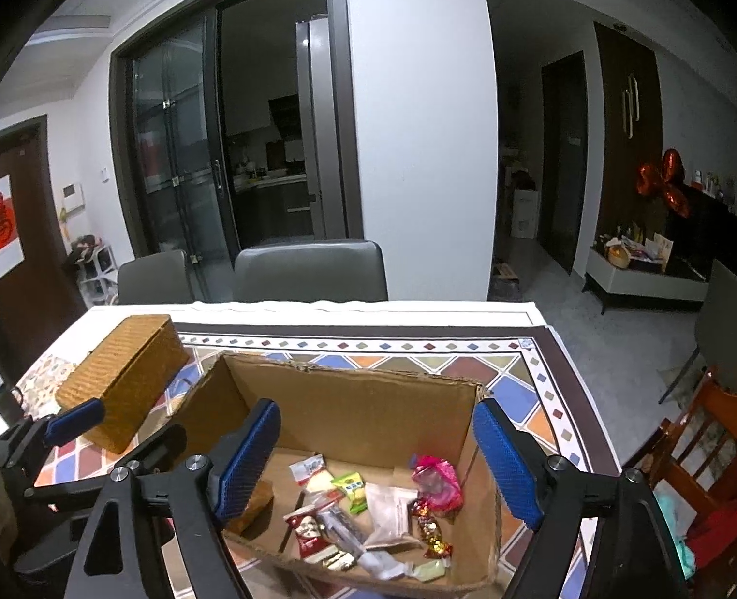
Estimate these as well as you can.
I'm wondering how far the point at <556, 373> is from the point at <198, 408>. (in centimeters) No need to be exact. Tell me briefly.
Best guess: 47cm.
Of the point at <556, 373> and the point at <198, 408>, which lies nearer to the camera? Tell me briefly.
The point at <198, 408> is closer to the camera.
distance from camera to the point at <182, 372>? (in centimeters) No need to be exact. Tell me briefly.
Maybe 45cm.
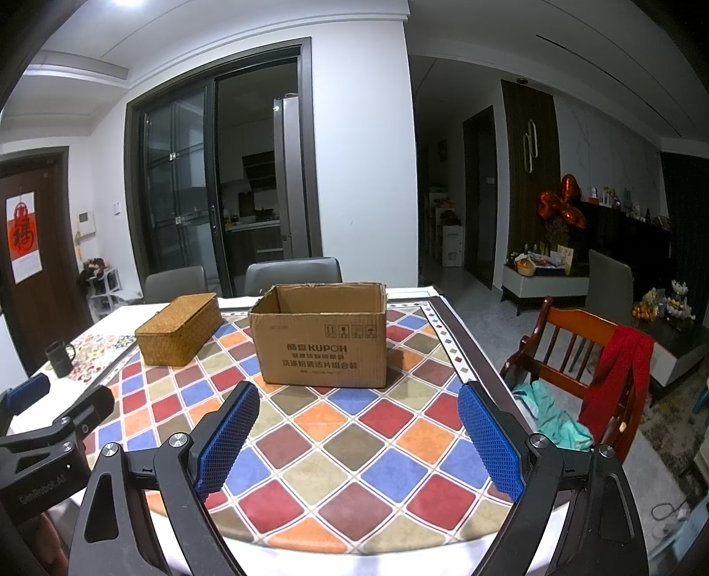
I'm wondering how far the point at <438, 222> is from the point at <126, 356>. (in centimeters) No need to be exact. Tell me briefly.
Best guess: 382cm.
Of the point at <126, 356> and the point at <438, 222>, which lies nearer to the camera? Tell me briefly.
The point at <126, 356> is closer to the camera.
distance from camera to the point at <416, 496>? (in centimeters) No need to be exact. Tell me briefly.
Maybe 27cm.
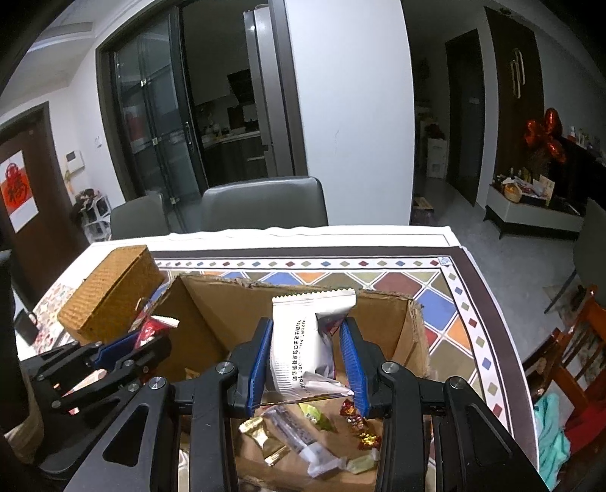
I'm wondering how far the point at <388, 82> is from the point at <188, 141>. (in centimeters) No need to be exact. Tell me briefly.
Best guess: 126cm.
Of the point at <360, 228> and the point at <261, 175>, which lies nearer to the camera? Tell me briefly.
The point at <360, 228> is closer to the camera.
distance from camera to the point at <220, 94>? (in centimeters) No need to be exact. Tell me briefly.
Maybe 267cm.
